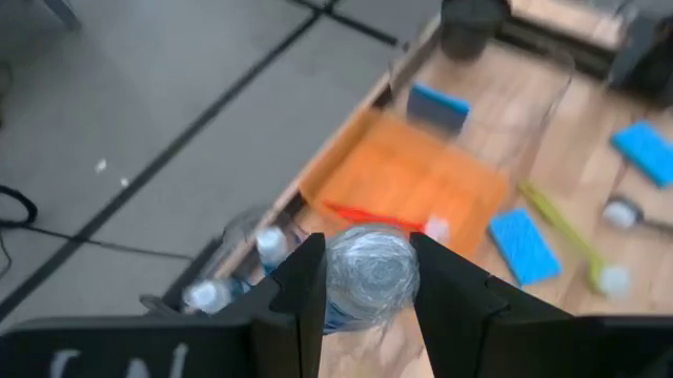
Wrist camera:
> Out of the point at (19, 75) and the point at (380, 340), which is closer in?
The point at (380, 340)
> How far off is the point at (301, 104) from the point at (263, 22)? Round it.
Approximately 0.7 m
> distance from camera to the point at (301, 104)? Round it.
Approximately 1.7 m
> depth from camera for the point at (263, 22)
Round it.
Approximately 2.0 m
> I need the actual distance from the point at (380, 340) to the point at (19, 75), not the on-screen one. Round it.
Approximately 2.5 m
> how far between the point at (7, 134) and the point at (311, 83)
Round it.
Approximately 1.6 m
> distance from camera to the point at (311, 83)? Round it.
Approximately 1.8 m
